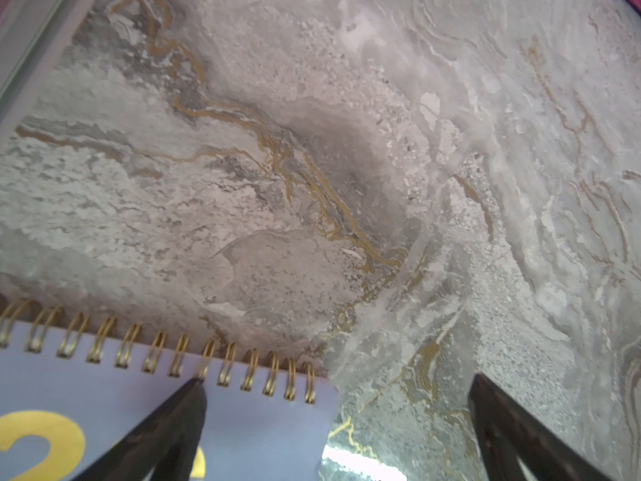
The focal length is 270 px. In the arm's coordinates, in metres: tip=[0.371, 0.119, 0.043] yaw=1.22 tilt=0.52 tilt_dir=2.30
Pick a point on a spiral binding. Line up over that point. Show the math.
Spiral binding: at (22, 306)
Spot straight below the gripper: (323, 353)
Error right in the image ≈ -0.108 m
Error up in the image ≈ 0.028 m
Image right, in the arm's axes = (cos(yaw), sin(yaw)) = (cos(1.22), sin(1.22)) = (0.344, 0.939)
Image up, in the arm's axes = (-sin(yaw), cos(yaw)) = (-0.939, 0.344)
Move = error right × image right + error up × image up = -0.108 × (0.344, 0.939) + 0.028 × (-0.939, 0.344) = (-0.063, -0.092) m
Target = tip + move = (0.371, 0.119) + (-0.063, -0.092) = (0.308, 0.027) m
Length of the move = √((-0.063)² + (-0.092)²) = 0.112 m
Lined up to begin with (within 0.02 m)? 0.112 ≥ 0.02, so no
